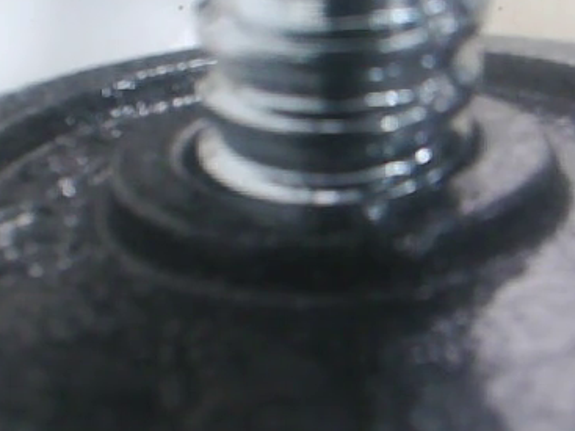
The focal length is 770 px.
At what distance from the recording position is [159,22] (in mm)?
292

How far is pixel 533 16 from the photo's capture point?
0.25 meters

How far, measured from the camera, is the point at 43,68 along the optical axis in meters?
0.30

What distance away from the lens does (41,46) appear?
0.30 meters

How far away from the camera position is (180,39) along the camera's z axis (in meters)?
0.29

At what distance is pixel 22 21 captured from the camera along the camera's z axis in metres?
0.31
